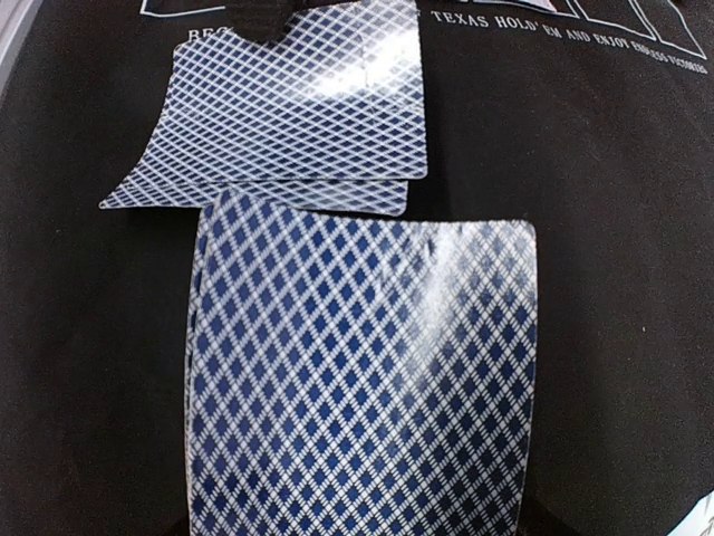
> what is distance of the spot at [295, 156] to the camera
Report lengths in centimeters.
Roughly 9.3 cm
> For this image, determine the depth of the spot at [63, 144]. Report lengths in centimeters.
Roughly 9.4 cm
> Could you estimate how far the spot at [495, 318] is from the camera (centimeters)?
Roughly 6.3 cm
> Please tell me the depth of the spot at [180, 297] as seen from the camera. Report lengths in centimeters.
Roughly 9.7 cm
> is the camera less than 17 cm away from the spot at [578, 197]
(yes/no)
Yes
